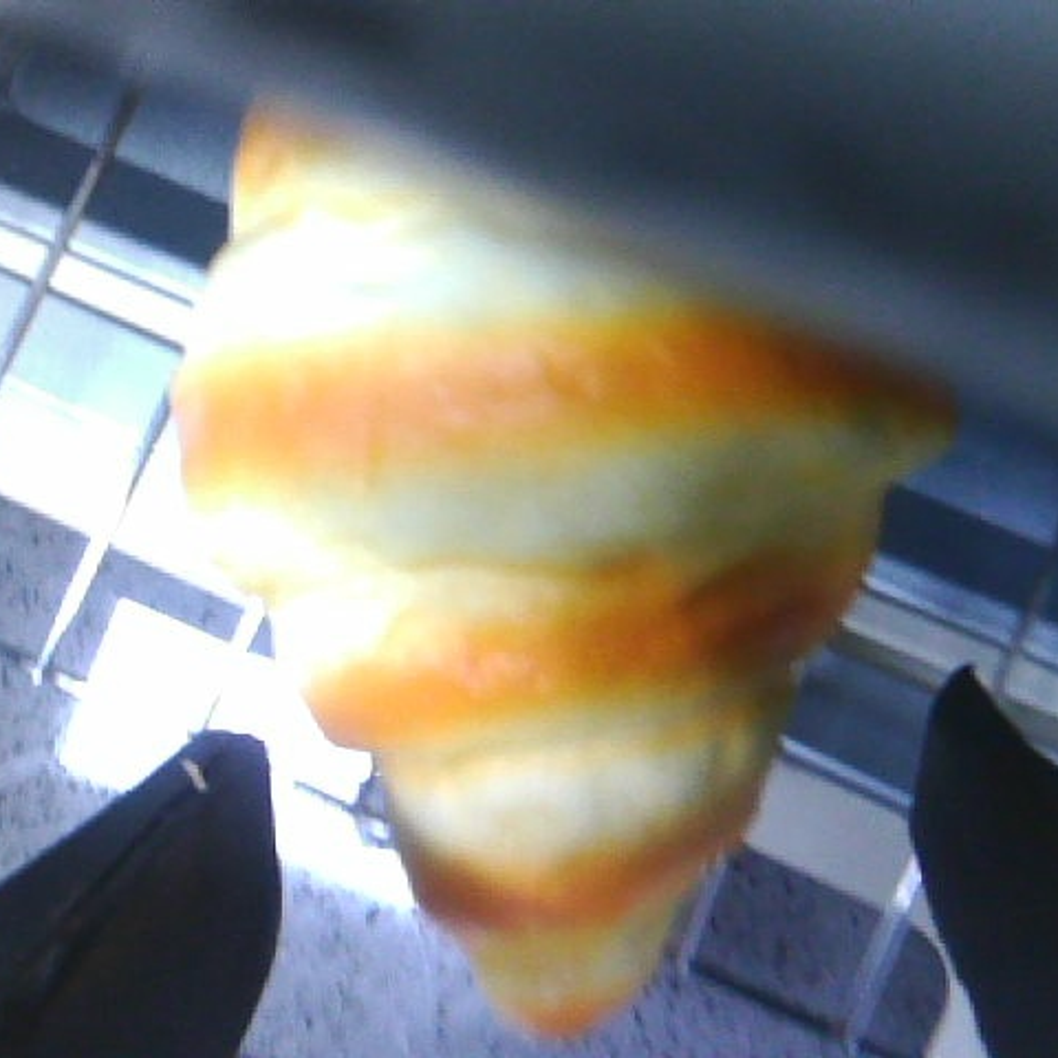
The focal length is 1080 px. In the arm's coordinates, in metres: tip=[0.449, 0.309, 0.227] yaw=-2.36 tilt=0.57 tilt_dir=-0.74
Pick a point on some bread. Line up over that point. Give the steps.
Bread: at (543, 501)
Spot straight below the gripper: (596, 801)
Gap right in the picture ≈ -0.004 m
Gap up in the picture ≈ 0.028 m
Picture right, in the arm's axes = (cos(yaw), sin(yaw)) = (cos(-2.36), sin(-2.36)) = (-0.710, -0.704)
Picture up, in the arm's axes = (-sin(yaw), cos(yaw)) = (0.704, -0.710)
Move = gap right × picture right + gap up × picture up = -0.004 × (-0.710, -0.704) + 0.028 × (0.704, -0.710) = (0.023, -0.017) m
New position = tip + move = (0.449, 0.309) + (0.023, -0.017) = (0.472, 0.292) m
Distance to move = √(0.023² + (-0.017)²) = 0.029 m
Lined up already (within 0.02 m)? 0.029 ≥ 0.02, so no
